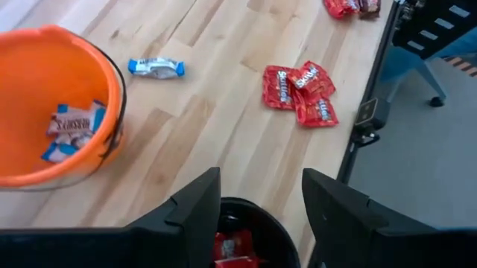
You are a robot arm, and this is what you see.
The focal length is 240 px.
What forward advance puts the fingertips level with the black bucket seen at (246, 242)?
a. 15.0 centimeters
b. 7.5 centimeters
a
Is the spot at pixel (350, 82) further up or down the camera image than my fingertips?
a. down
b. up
b
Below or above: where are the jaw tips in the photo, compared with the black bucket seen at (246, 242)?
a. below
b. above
b
